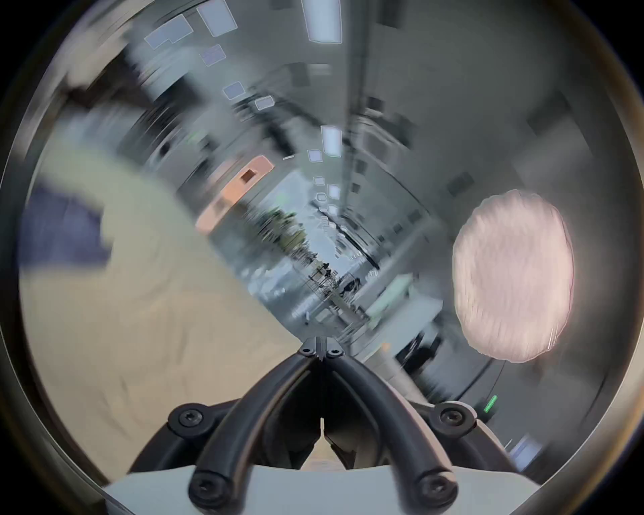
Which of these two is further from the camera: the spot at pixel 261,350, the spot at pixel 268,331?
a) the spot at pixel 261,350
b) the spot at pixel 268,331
b

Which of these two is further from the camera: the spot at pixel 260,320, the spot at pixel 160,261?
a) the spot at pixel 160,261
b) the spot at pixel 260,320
b

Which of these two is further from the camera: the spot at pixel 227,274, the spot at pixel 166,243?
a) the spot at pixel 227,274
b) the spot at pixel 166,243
a

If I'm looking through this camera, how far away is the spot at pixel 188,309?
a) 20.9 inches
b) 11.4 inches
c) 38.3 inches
a

